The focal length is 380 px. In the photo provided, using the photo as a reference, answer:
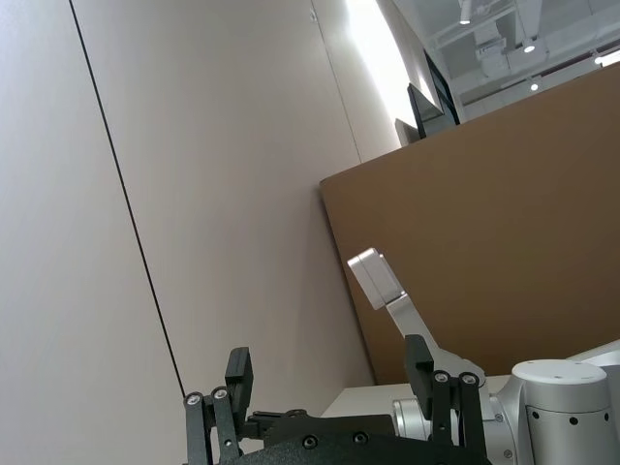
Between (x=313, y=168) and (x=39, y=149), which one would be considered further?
(x=313, y=168)

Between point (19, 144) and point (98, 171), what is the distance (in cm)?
9.4

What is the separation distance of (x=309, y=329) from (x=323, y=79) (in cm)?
87.8

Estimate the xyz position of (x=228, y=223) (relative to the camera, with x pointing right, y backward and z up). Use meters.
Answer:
(-0.157, -0.721, 0.006)

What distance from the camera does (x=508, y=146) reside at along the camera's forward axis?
2.812ft

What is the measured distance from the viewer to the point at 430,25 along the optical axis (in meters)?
3.316

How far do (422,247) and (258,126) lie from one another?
0.500 metres

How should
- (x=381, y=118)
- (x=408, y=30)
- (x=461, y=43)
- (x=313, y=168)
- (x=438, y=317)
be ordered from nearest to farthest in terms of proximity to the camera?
(x=438, y=317), (x=313, y=168), (x=381, y=118), (x=408, y=30), (x=461, y=43)

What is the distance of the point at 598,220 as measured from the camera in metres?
0.796

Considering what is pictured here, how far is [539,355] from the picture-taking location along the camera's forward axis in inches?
34.16

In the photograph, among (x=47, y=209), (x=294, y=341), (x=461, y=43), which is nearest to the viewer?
(x=47, y=209)

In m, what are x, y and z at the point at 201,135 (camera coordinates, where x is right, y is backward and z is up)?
(-0.207, -0.721, 0.173)

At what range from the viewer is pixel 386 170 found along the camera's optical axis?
98.9 centimetres

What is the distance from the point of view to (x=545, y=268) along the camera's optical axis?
0.845m

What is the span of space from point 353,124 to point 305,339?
886 mm

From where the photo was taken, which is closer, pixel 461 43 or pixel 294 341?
pixel 294 341

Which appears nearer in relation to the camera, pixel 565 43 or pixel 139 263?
pixel 139 263

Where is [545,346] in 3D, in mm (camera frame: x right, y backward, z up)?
(532, -858, -272)

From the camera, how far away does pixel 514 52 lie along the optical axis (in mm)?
3918

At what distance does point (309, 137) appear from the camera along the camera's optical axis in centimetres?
111.3

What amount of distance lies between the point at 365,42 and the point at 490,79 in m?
2.723

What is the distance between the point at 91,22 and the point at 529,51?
439.4cm

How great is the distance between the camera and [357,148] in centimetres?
142.2
